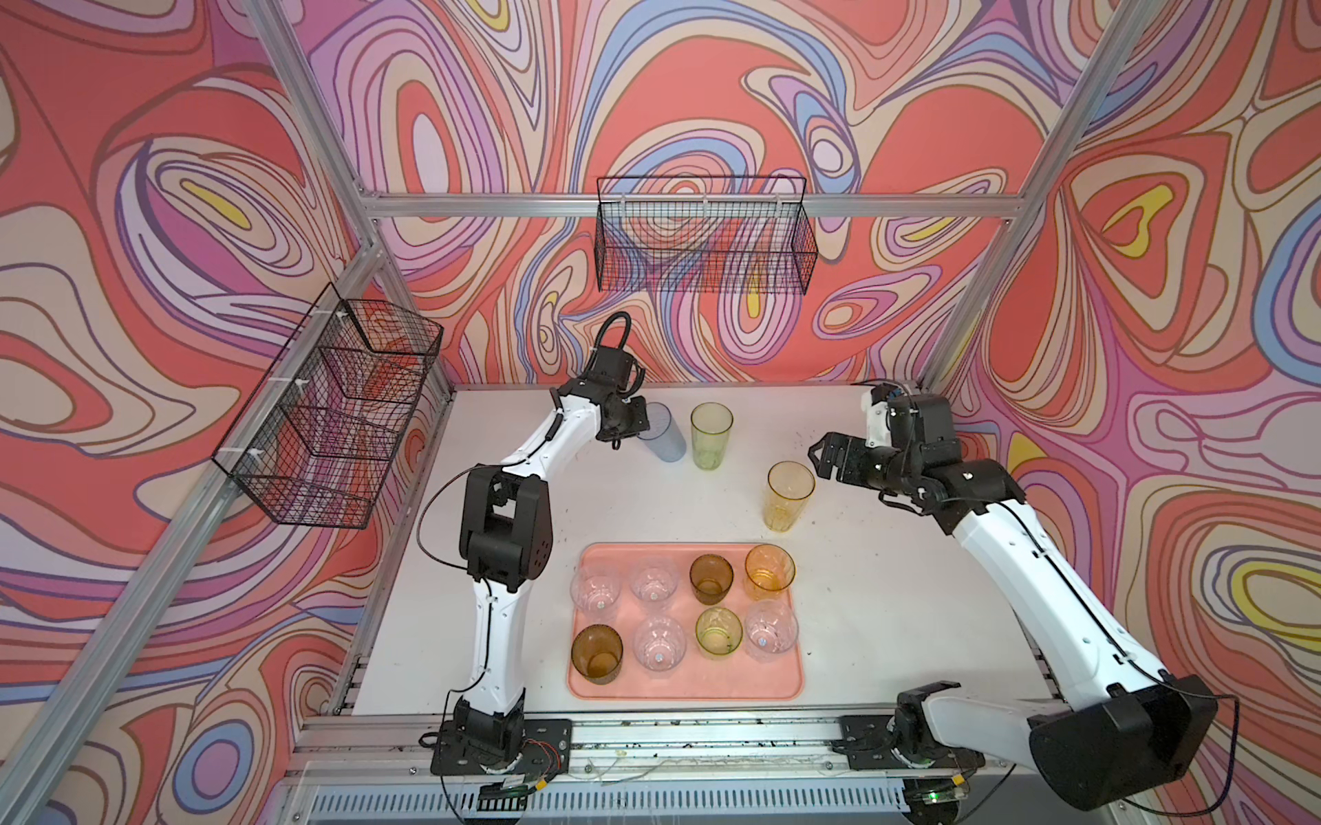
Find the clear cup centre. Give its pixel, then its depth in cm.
(772, 630), 85.3 cm
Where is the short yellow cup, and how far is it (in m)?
(769, 570), 0.917 m
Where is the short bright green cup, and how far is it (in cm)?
(718, 624), 84.6 cm
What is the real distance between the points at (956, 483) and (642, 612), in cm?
55.5
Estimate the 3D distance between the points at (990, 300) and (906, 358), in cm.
22.7
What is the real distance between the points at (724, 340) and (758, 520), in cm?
43.3
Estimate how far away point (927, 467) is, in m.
0.572
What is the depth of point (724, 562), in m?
0.854
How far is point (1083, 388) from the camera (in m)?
0.799
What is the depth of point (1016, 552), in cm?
47.3
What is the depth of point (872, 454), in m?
0.678
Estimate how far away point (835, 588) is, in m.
0.913
